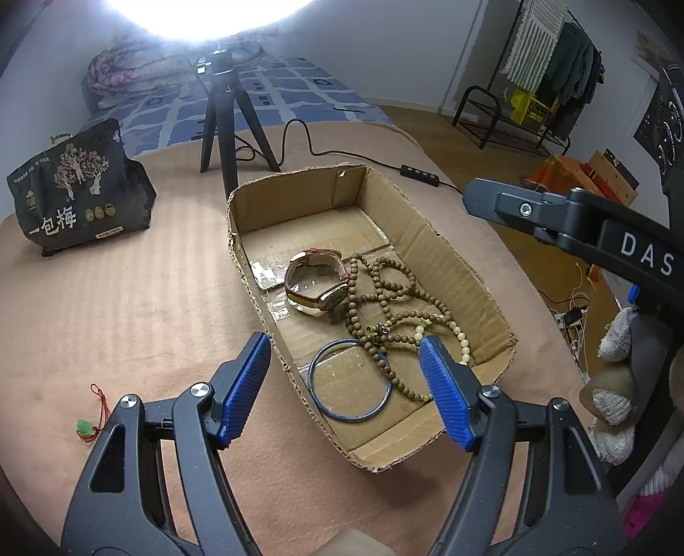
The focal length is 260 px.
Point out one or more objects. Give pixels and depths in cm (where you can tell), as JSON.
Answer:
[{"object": "red cord", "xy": [103, 408]}, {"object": "dark snack bag", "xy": [81, 196]}, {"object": "black tripod", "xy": [225, 121], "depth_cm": 23.4}, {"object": "cream bead bracelet", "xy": [458, 334]}, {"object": "open cardboard box", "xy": [465, 274], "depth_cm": 22.6}, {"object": "long brown bead string", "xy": [384, 300]}]

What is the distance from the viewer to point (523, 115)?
1.345m

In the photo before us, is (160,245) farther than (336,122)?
No

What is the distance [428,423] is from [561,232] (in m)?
0.158

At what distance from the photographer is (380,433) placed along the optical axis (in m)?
0.179

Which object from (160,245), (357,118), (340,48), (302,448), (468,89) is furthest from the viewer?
(468,89)

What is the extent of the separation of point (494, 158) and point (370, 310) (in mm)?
1690

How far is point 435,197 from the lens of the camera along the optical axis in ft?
1.281

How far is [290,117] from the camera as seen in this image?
1.667ft

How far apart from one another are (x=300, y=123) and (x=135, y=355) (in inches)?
19.54

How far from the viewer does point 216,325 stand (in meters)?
0.214

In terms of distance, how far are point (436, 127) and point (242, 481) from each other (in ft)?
6.129

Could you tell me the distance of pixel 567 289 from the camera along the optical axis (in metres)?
0.824

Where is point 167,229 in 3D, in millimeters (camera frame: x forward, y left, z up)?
(267, 213, 50)

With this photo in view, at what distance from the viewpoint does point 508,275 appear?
320 mm

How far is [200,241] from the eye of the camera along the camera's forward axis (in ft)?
0.871

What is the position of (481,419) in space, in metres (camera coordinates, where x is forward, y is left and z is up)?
(0.062, -0.042, -0.045)

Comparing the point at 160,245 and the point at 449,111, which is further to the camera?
the point at 449,111
